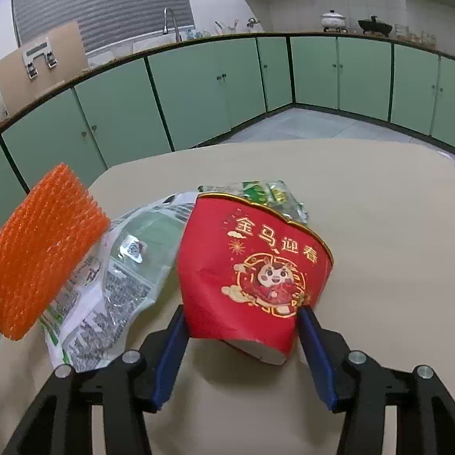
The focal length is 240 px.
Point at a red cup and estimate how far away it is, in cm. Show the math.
Position in the image: (251, 277)
Edge pixels: (178, 252), (314, 304)
Apparent size = √((314 - 178)² + (304 - 252)²) = 146 px
Real size ≈ 7.4 cm
Depth = focal length · real size / apparent size = 240 · 7.4 / 146 = 12.2 cm
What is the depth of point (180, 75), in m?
1.117
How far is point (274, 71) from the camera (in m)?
1.598
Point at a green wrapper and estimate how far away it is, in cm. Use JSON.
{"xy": [271, 192], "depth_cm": 19.2}
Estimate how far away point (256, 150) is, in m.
0.295
